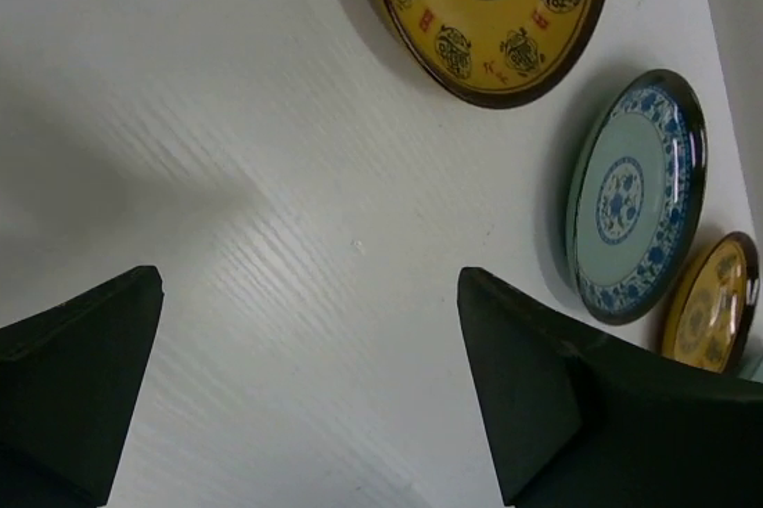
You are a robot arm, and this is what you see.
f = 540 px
Under 90 centimetres from my fingertips to the amber-yellow plate at <716, 295>? Write 1 for yes and 0 for no.
Answer: 1
